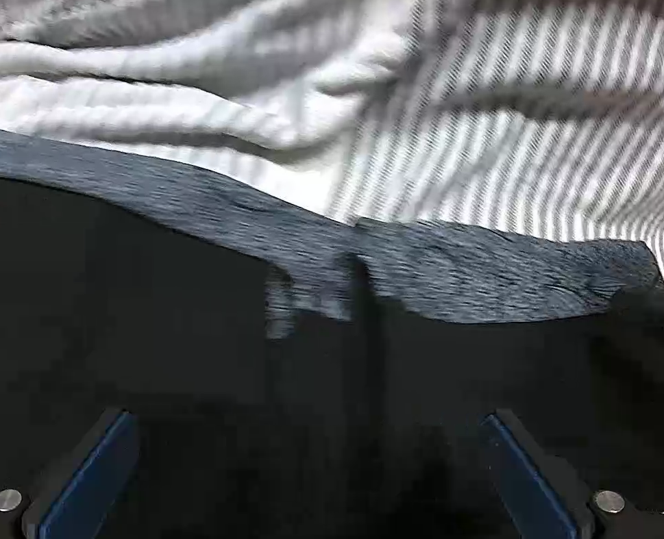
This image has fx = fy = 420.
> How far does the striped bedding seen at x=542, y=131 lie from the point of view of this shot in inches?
10.6 in
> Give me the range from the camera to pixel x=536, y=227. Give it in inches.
10.8 in
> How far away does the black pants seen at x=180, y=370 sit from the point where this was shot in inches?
7.2 in
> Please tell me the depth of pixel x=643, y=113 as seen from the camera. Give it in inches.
9.3 in
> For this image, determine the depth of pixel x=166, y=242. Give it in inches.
7.8 in
